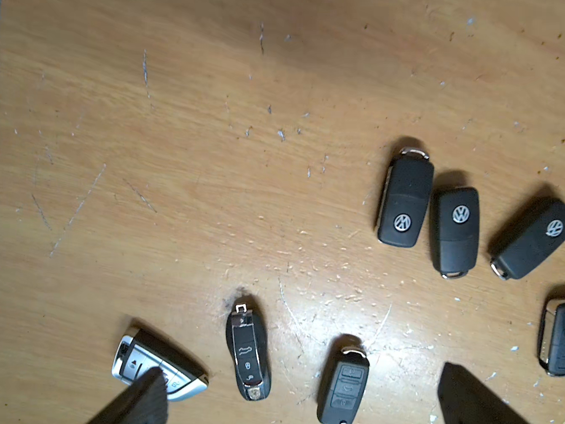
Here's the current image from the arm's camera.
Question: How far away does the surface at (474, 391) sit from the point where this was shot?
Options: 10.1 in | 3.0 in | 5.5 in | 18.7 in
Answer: 3.0 in

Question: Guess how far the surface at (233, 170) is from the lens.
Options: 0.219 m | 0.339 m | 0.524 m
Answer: 0.219 m

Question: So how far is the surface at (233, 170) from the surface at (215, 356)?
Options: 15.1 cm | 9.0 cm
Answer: 15.1 cm

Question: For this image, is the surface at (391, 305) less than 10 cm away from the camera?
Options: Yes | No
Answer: No

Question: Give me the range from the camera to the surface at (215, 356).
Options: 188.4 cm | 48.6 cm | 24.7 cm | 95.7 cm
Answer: 24.7 cm

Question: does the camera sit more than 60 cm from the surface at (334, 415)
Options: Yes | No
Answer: No

